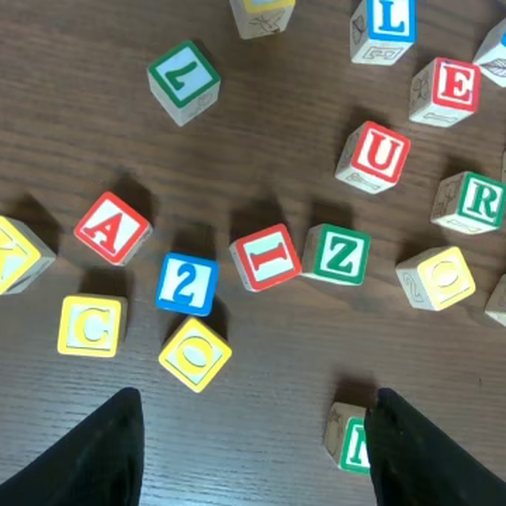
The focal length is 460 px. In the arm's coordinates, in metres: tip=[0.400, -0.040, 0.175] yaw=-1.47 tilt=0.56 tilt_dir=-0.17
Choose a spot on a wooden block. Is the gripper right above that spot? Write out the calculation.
Wooden block: at (194, 357)
Where the gripper would land: (202, 338)
Gap right in the image ≈ -0.004 m
Gap up in the image ≈ -0.010 m
Image right, in the arm's axes = (cos(yaw), sin(yaw)) = (cos(-1.47), sin(-1.47)) = (0.101, -0.995)
Image up, in the arm's axes = (-sin(yaw), cos(yaw)) = (0.995, 0.101)
Move = gap right × image right + gap up × image up = -0.004 × (0.101, -0.995) + (-0.010) × (0.995, 0.101) = (-0.010, 0.003) m
Target = tip + move = (0.400, -0.040) + (-0.010, 0.003) = (0.390, -0.037) m
Distance to move = √((-0.010)² + 0.003²) = 0.010 m
Lined up (within 0.02 m)? 0.010 < 0.02, so yes
